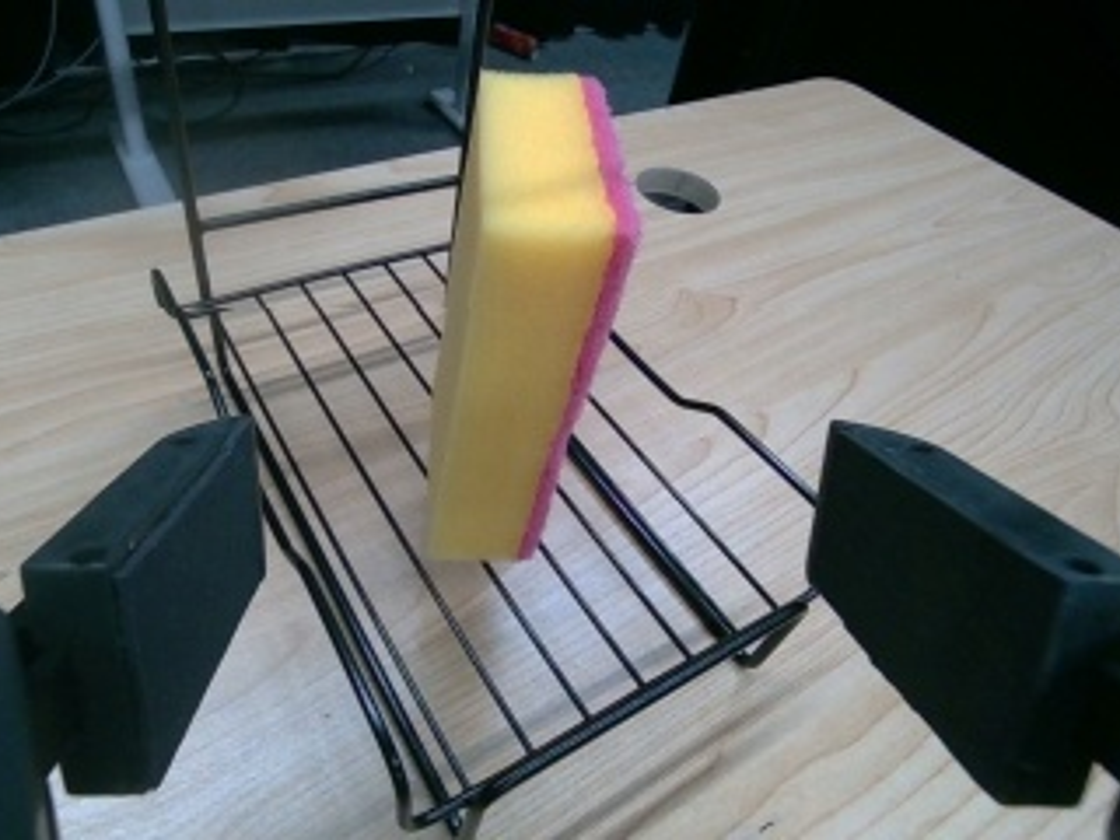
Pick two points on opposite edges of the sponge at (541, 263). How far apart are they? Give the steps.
True size ≈ 12.6 cm
Opposite edges: (492, 557), (573, 74)
Apparent size = √((573 − 492)² + (557 − 74)²) = 490 px
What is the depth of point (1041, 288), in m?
0.421
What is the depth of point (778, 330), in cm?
36.3
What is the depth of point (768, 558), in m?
0.273
